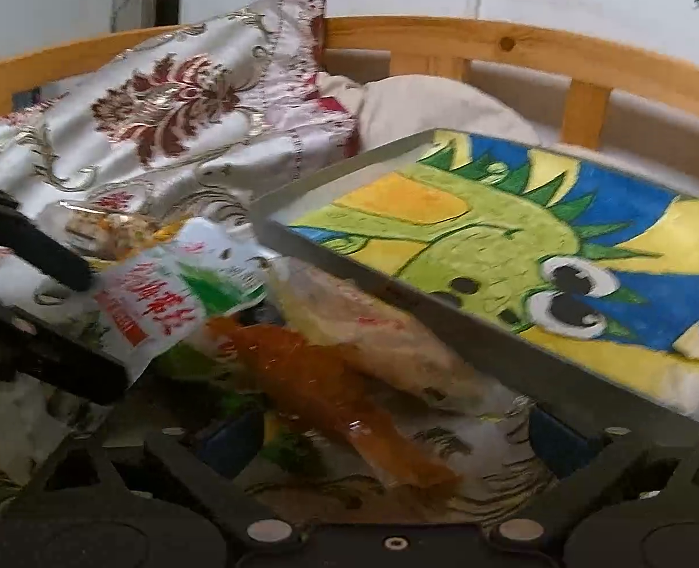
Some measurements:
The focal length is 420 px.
Operator: Tell me the distance from the viewpoint to the tray seen at [506, 367]. Measure in mm.
Robot: approximately 191mm
Operator: Please report the distance between the lens and the orange snack pack seen at [329, 396]. Measure in mm.
Robot: approximately 157mm
Operator: distance camera the pale snack pack seen at [368, 339]
Measure in mm.
Robot: approximately 165mm
Operator: I'd like the distance from the camera to pixel [249, 485]. Measure in mm.
Robot: approximately 160mm
Operator: what is distance between the orange snack pack seen at [329, 396] and the tray seen at [506, 367]
Measure in mm.
Robot: approximately 89mm
Operator: In terms of depth, which comes first from the camera: pixel [120, 154] or pixel [167, 300]?
Robot: pixel [167, 300]
Operator: How much distance separates the camera from pixel [559, 240] (mm)?
Robot: approximately 297mm
Operator: Depth check: which is nearer the camera, pixel [655, 352] or pixel [644, 456]?
Robot: pixel [644, 456]
